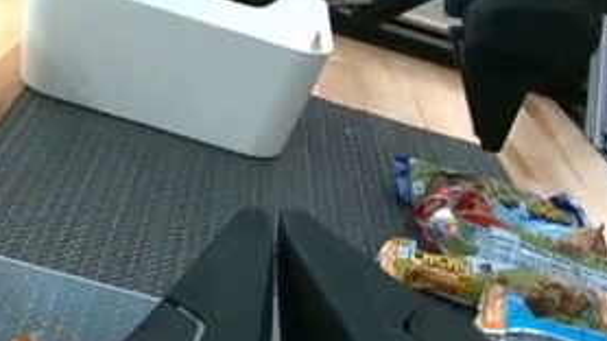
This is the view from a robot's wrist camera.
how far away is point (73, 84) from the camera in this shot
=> Roughly 17.1 inches.
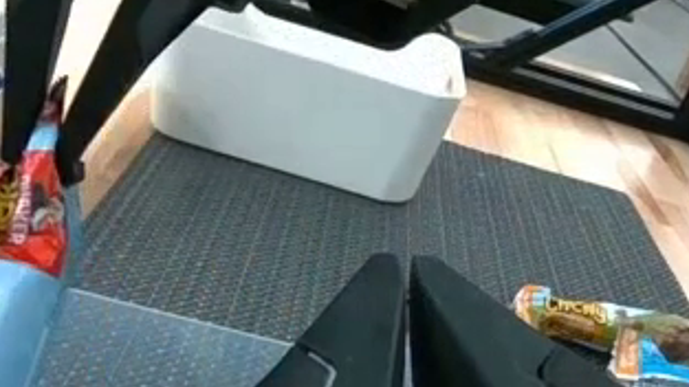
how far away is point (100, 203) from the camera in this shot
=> Roughly 15.8 inches.
